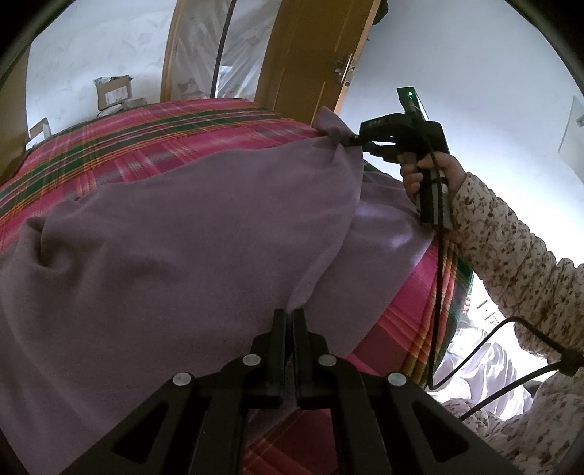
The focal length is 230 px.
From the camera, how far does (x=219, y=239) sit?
6.15 inches

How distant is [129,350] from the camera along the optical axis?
91 mm

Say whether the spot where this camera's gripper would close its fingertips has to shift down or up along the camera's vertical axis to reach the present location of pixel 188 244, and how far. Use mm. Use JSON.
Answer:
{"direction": "up", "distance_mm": 43}

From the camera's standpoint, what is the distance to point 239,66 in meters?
1.297

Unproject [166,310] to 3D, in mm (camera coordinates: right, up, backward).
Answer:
(-71, -32, -113)

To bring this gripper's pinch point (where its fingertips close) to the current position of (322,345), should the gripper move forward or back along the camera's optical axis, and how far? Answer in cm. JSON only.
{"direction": "back", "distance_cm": 4.1}

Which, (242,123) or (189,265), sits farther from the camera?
(242,123)

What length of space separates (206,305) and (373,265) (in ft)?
0.458

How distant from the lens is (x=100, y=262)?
0.353 ft

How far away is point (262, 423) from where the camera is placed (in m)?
0.092

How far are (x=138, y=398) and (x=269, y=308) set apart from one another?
3.75 inches

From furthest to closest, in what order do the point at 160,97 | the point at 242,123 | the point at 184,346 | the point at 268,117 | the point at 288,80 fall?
the point at 288,80
the point at 160,97
the point at 268,117
the point at 242,123
the point at 184,346

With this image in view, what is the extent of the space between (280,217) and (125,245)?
0.412 feet

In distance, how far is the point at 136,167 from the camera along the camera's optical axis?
0.210m

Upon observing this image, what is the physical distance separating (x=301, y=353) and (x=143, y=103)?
135.9 cm

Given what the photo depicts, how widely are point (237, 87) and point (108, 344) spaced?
6.641 feet

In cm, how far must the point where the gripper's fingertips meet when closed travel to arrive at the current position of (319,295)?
3.2

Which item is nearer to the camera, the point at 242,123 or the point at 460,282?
the point at 460,282

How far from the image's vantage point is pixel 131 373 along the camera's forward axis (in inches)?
3.32

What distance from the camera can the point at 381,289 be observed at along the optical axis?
6.68 inches

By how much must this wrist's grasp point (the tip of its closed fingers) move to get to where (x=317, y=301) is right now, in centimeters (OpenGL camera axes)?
(1.9, 0.3, -2.0)

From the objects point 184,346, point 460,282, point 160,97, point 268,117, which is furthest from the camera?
point 160,97

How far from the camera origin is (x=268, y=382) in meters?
0.068

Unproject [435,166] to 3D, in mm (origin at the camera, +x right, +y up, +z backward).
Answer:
(177, 109, -215)

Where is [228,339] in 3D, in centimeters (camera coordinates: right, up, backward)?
(-3.3, -4.6, -11.3)

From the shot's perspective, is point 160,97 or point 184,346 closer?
point 184,346

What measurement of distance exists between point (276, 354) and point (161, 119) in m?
0.481
